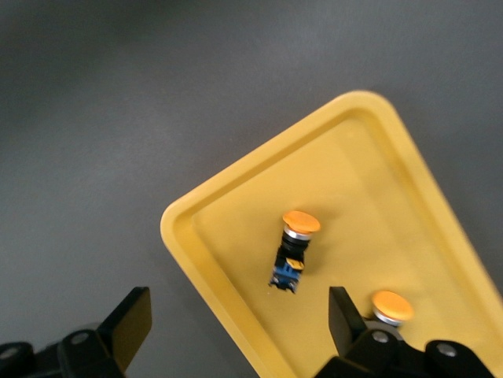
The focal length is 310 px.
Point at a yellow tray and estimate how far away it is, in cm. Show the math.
Position in the image: (348, 167)
Edges: (241, 348), (453, 215)
Span in the image = sqrt((453 - 241)^2 + (348 - 215)^2) = 250 px
Actual span: about 26.6 cm
Distance from the camera = focal length * actual span / span in the image = 310 * 26.6 / 250 = 33.0 cm
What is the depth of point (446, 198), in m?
0.303
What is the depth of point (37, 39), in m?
0.338
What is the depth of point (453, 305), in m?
0.325
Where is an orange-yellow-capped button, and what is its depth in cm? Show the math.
Position in the image: (301, 222)
Edges: (282, 216), (319, 228)
Span in the image = sqrt((319 - 282)^2 + (228 - 216)^2) = 39 px
Actual span: about 3.8 cm
Distance from the camera = focal length * actual span / span in the image = 310 * 3.8 / 39 = 30.2 cm
